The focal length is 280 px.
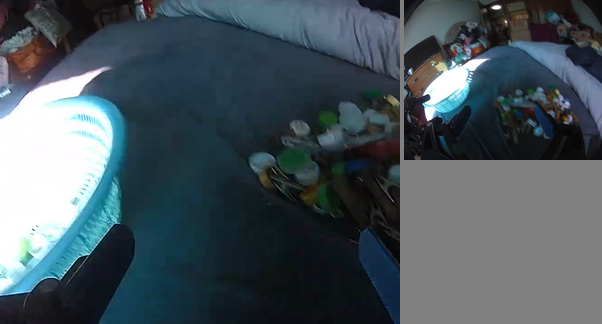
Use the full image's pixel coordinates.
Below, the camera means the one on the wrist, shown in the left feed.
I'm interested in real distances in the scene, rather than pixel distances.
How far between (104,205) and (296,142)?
240mm

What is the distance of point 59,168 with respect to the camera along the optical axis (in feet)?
1.33

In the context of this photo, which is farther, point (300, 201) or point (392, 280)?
point (300, 201)

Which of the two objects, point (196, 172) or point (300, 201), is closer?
point (300, 201)

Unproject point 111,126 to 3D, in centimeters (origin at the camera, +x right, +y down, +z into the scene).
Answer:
(-9.5, -3.6, 28.4)

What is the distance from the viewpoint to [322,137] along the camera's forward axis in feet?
1.01

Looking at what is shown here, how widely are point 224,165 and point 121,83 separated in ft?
1.36

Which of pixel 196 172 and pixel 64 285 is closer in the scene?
pixel 64 285

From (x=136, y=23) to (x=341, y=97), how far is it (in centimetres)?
101.8

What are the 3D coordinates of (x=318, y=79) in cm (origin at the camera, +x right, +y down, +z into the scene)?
(23.5, -16.7, 50.9)

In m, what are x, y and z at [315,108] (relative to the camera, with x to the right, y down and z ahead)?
(0.195, -0.091, 0.437)

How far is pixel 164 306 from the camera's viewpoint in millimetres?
238

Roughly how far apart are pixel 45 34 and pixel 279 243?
1.97 meters

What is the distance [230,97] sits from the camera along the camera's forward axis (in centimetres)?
50.7

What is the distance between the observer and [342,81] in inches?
19.28

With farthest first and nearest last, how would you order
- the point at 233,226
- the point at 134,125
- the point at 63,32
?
the point at 63,32 → the point at 134,125 → the point at 233,226

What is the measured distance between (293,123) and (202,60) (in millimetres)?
357

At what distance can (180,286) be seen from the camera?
25.1cm

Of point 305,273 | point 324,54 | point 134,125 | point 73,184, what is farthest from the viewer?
point 324,54

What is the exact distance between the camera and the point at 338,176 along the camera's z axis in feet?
0.92

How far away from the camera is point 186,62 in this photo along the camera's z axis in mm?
678

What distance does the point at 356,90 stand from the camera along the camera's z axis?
462 millimetres

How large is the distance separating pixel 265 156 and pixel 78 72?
714mm
